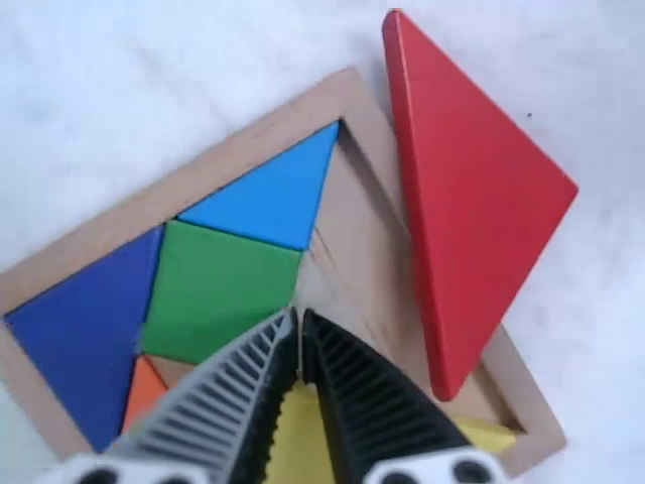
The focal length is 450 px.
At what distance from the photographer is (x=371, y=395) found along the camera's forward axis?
0.096m

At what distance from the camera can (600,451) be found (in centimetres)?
13.4

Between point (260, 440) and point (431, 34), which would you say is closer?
point (260, 440)

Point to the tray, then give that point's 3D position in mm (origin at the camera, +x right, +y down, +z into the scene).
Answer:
(232, 160), at (-23, -21, 117)

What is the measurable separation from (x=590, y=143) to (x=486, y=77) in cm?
3.5

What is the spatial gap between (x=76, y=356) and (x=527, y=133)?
0.135 m

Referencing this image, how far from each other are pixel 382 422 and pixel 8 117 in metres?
0.121

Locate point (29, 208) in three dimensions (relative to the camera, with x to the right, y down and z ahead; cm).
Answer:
(-7.9, -0.9, 12.2)

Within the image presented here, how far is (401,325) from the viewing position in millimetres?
128

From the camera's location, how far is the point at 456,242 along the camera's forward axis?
113 millimetres

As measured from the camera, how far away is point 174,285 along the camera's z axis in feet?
0.385

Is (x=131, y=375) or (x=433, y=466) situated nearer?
(x=433, y=466)

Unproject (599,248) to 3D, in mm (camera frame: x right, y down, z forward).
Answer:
(78, 2, 130)

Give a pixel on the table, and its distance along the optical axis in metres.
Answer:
[122,61], 0.121 metres

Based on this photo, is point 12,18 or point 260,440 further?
point 12,18

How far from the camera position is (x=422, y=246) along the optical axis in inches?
4.47

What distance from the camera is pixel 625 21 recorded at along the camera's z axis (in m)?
0.126

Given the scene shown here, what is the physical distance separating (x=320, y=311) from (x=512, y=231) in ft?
0.179

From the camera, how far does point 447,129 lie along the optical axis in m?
0.113
